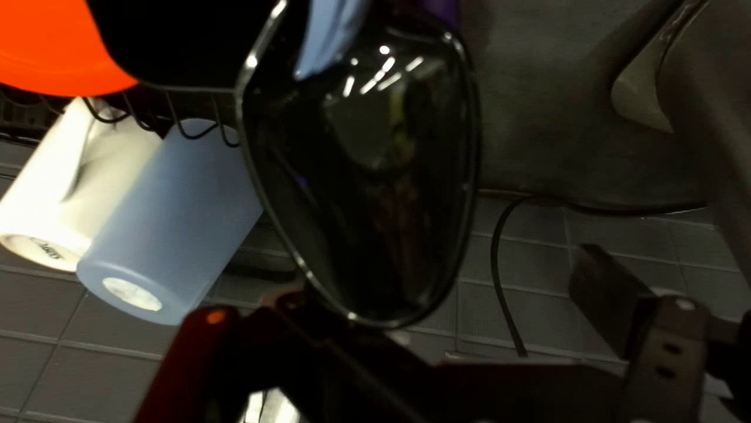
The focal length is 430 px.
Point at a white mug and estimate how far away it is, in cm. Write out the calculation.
Pixel: (92, 154)
Opposite edges: (22, 257), (112, 124)
Span in the image = √((112 − 22)² + (257 − 124)²) = 161 px
Actual span ≈ 10.4 cm
Distance = focal length × actual span / span in the image = 430 × 10.4 / 161 = 27.8 cm
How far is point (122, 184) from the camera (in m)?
0.285
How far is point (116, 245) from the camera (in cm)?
24.4
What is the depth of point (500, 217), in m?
0.395
